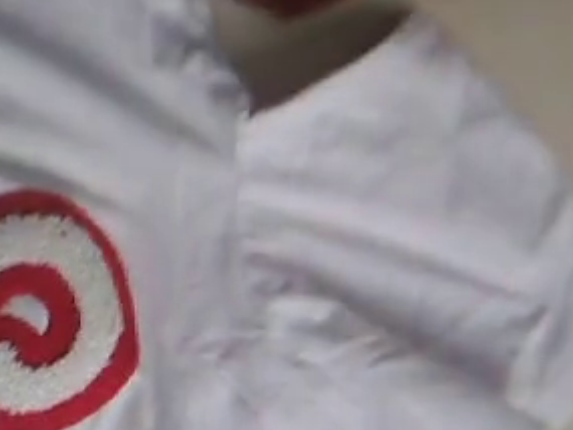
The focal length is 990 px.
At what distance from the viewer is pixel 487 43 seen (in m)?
0.431

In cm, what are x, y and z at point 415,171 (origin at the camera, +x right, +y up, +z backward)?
(5.2, 1.8, -41.2)

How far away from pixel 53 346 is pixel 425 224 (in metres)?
0.159

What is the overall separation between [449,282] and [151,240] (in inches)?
4.96

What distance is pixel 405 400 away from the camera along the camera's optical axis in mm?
398

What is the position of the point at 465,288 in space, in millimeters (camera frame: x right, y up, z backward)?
(73, -30, -414)

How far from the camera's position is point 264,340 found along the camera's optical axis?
380 millimetres

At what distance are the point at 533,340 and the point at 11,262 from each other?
21.7 cm

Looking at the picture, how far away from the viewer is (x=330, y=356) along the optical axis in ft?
1.274

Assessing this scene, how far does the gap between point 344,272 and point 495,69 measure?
0.113m

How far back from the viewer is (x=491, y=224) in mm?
422

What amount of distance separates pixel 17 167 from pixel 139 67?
2.39 inches

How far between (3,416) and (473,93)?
0.231 metres

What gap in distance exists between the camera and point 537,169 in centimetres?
43.3

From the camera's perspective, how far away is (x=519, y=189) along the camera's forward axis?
428 mm

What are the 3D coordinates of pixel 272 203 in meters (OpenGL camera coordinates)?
(-0.006, 0.004, -0.386)

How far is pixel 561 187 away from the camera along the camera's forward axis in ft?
1.428

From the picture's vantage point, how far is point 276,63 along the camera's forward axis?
0.396m
